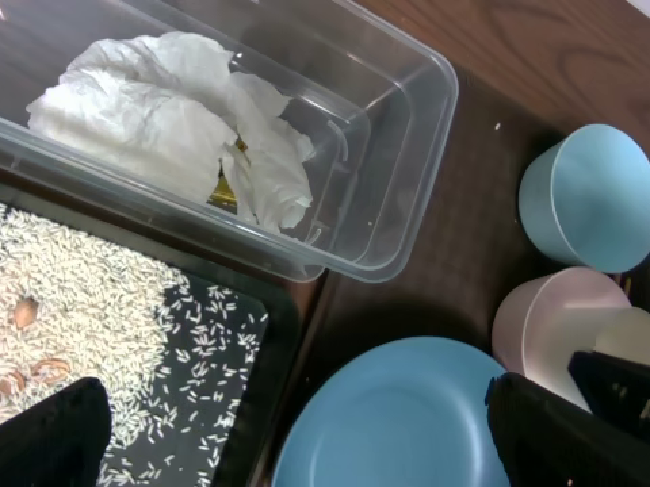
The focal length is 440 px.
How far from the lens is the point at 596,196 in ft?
1.332

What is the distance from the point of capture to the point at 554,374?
12.13 inches

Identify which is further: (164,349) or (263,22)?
(263,22)

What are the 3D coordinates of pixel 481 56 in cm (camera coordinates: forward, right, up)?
(39.2, 13.5, 16.4)

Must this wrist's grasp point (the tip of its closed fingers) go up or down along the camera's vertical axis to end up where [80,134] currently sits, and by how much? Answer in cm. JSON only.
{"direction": "up", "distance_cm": 8.7}

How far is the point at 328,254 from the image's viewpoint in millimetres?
222

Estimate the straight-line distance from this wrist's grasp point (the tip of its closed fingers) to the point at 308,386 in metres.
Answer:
0.218

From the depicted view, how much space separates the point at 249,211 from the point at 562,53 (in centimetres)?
35.8

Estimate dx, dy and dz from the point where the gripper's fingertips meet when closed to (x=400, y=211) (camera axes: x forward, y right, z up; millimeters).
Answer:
(152, 48, 51)

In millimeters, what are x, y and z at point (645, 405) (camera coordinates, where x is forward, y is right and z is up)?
(251, 175, -89)

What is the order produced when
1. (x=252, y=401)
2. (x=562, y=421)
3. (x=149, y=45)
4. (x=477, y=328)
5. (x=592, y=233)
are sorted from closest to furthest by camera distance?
(x=562, y=421) < (x=149, y=45) < (x=252, y=401) < (x=477, y=328) < (x=592, y=233)

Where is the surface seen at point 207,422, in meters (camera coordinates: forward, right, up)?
(0.278, -0.076, -0.116)

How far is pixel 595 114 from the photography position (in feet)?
1.431

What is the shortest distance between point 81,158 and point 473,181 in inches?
11.65

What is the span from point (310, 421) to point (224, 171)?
16.9 centimetres

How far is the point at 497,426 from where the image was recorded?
95 millimetres

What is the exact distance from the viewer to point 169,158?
0.219 meters

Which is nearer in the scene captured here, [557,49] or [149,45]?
[149,45]

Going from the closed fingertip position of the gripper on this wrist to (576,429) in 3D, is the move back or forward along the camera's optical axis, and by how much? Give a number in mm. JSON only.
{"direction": "back", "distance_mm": 26}

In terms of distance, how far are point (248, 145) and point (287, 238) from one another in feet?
0.227

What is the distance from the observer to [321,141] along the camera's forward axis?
0.319 meters

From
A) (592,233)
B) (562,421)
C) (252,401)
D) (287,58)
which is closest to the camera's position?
(562,421)

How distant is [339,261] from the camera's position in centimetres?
22.2

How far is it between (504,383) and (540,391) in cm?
1.0

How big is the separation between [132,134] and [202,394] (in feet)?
0.544

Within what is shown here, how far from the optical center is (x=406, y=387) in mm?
322

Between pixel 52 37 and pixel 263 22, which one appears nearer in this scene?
pixel 52 37
